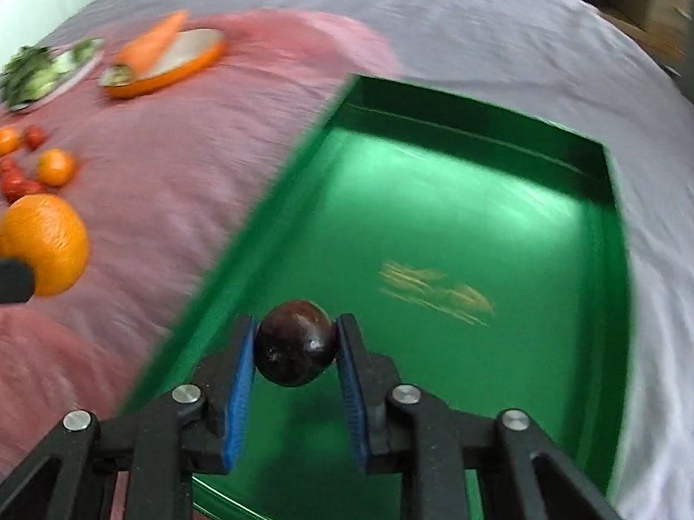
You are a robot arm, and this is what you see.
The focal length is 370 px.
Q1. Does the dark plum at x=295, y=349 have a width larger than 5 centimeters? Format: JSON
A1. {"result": false}

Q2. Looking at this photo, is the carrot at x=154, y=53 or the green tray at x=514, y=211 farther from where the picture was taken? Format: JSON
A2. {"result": "carrot"}

